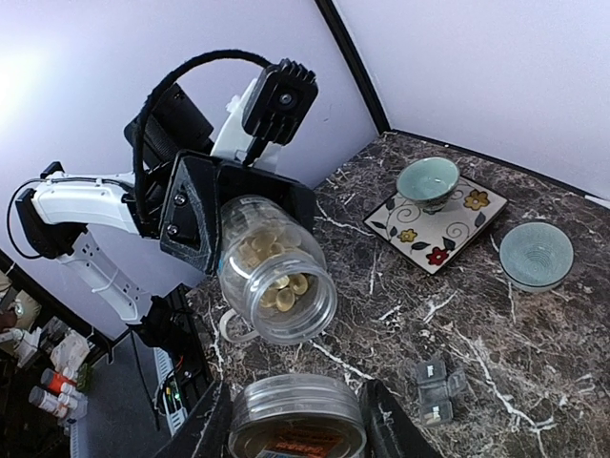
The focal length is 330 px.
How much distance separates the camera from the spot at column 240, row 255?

about 14.0 cm

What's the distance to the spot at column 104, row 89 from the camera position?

about 56.6 cm

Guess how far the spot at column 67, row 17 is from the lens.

about 46.2 cm

